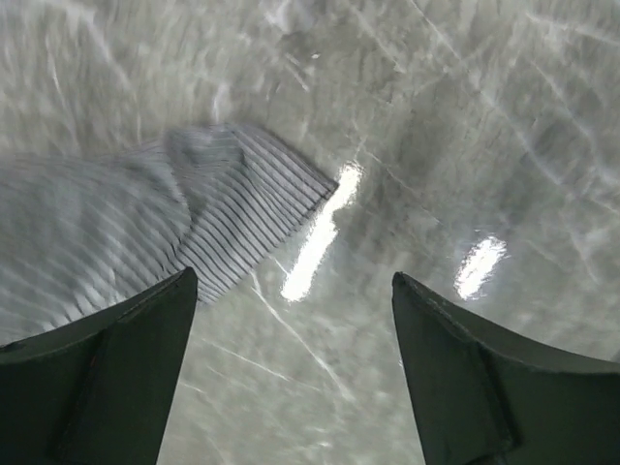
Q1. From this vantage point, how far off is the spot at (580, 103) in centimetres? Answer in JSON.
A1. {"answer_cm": 21.6}

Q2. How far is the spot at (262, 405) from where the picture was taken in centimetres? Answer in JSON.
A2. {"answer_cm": 30.5}

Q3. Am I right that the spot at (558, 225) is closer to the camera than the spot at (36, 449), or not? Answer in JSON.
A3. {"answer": false}

